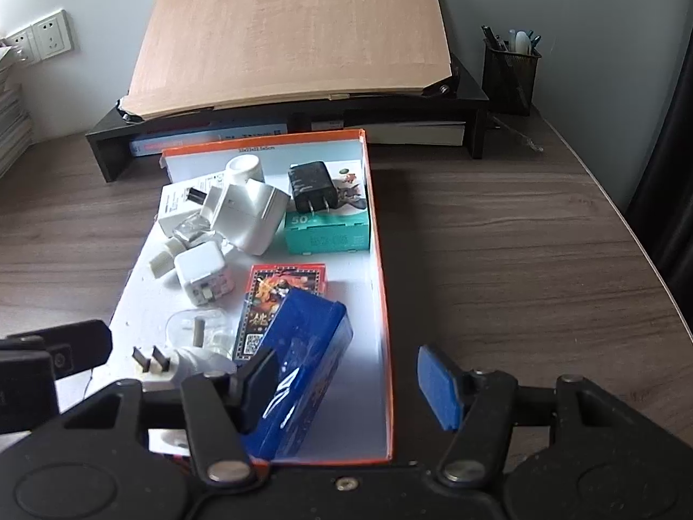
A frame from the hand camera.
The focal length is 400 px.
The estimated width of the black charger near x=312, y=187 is 3 cm.
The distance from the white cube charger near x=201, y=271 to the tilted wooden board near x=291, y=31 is 31 cm.
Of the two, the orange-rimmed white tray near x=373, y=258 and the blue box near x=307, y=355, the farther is the orange-rimmed white tray.
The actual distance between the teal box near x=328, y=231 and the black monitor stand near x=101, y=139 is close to 35 cm.
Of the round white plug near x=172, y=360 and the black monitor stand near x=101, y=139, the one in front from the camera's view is the round white plug.
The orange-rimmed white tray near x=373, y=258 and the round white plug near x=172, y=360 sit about 16 cm from each other.
